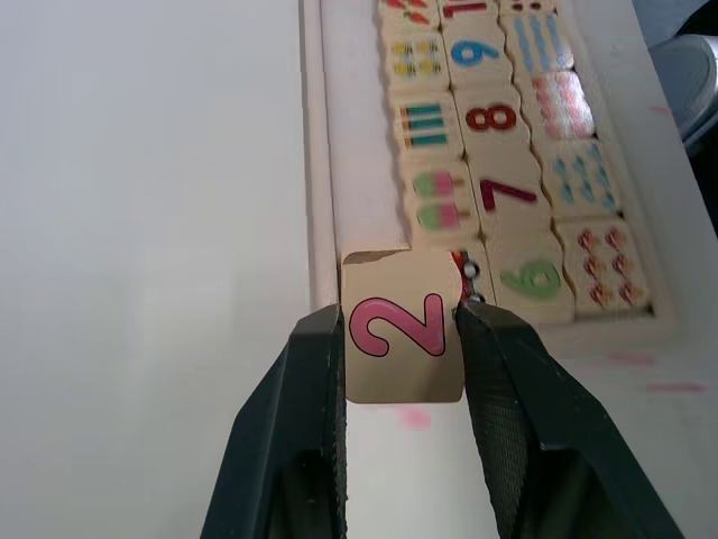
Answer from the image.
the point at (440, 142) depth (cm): 19
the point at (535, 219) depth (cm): 17
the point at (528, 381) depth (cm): 7
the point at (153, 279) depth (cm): 18
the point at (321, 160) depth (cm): 19
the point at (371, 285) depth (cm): 10
